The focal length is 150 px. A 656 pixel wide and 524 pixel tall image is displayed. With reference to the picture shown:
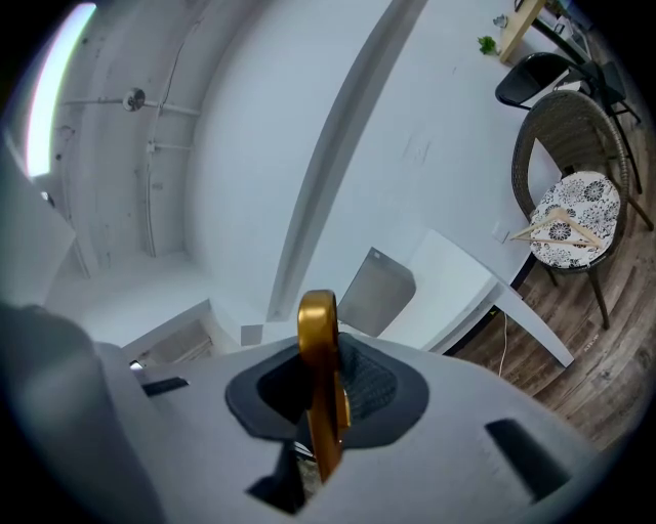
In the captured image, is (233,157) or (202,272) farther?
(202,272)

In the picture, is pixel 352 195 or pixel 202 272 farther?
pixel 202 272

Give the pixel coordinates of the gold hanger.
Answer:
(317, 333)

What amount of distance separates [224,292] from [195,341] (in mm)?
2594

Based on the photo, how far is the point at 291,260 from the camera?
117.3cm

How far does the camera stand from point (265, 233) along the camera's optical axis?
0.990 meters

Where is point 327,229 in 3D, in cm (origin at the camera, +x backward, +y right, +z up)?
(-99.5, -1.3, 19.3)

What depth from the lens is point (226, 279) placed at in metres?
1.352

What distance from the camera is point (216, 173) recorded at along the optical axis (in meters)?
0.998

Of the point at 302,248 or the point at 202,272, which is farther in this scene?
the point at 202,272

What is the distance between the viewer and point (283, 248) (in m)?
1.010

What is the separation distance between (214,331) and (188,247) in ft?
5.177

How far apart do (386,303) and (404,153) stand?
786 millimetres

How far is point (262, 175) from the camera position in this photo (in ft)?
2.826

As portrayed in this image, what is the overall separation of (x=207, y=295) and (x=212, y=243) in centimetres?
55.6

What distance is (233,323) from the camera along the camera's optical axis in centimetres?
124.2

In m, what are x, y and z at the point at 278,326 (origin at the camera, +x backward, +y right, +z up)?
(-1.371, -0.489, -0.648)

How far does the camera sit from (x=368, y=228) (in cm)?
90.5
